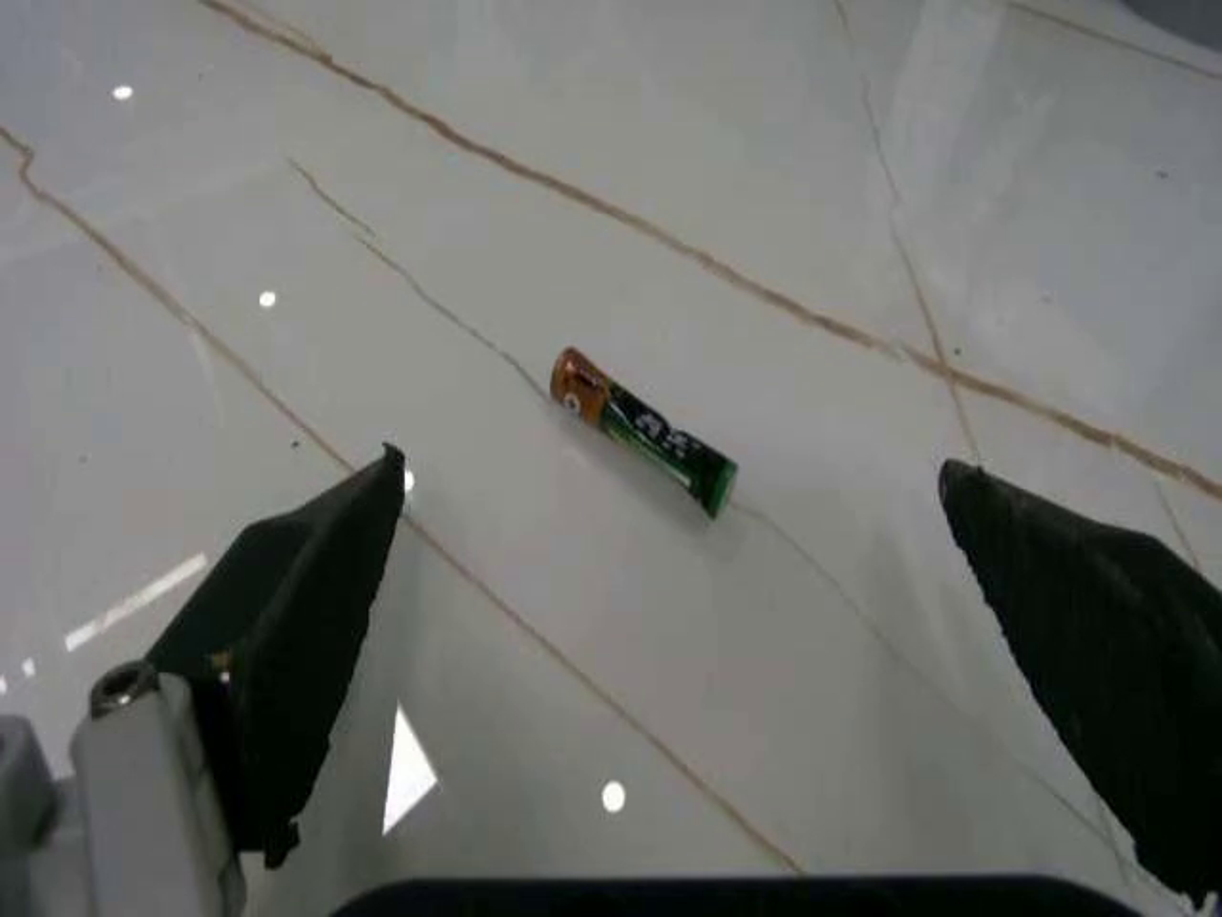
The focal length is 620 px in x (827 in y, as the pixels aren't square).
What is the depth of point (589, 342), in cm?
15.6
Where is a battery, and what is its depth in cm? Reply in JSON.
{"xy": [644, 432], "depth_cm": 13.0}
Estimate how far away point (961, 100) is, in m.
0.254
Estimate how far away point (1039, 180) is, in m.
0.220
